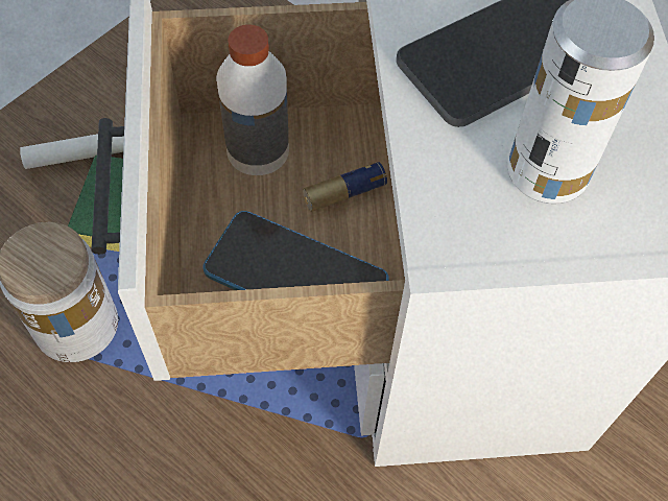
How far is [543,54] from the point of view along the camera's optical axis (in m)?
0.490

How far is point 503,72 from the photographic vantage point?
61.3 cm

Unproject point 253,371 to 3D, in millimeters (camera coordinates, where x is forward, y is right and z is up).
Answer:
(688, -62, -93)

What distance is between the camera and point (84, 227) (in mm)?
933

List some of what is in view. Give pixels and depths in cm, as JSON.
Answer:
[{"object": "jar", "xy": [57, 291], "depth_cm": 77.3}, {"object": "battery", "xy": [344, 186], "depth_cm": 75.1}, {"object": "phone", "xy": [480, 58], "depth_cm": 61.9}, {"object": "bottle", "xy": [254, 103], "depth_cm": 69.4}]

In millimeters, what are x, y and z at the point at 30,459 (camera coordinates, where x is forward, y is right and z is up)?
(843, -285, -197)

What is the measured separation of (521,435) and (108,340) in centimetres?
40.8

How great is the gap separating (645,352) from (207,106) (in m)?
0.425

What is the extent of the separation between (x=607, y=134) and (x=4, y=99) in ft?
5.547

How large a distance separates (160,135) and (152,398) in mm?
324

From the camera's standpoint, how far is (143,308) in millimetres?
577

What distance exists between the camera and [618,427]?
0.870m

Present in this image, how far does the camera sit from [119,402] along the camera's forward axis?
87.3cm

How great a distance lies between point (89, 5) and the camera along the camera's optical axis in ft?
6.831

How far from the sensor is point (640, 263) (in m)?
0.549

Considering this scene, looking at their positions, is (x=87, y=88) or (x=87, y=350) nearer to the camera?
(x=87, y=350)

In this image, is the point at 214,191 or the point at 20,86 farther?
the point at 20,86

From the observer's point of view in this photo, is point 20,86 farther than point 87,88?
Yes
